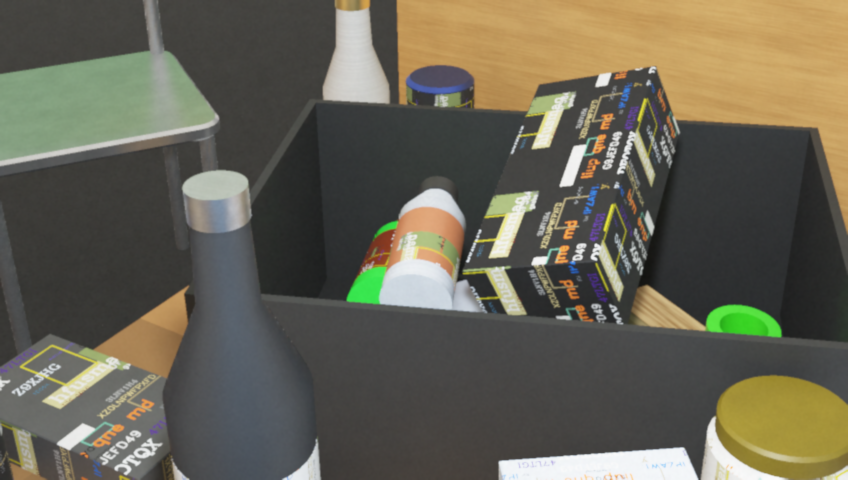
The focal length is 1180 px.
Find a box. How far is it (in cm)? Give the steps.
Position in the image: (577, 200)
Edges: (503, 171), (657, 212)
Apparent span = sqrt((657 - 503)**2 + (212 - 171)**2) = 159 px
Actual span ~ 10.8 cm
Depth = focal length * actual span / apparent span = 1180 * 10.8 / 159 = 80.2 cm
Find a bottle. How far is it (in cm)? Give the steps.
Position in the image: (426, 249)
Edges: (394, 237), (461, 248)
Apparent span = sqrt((461 - 394)**2 + (248 - 237)**2) = 68 px
Actual span ~ 4.7 cm
Depth = focal length * actual span / apparent span = 1180 * 4.7 / 68 = 81.6 cm
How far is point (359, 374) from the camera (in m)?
0.718
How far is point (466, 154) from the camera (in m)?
0.960
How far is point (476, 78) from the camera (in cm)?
122.2
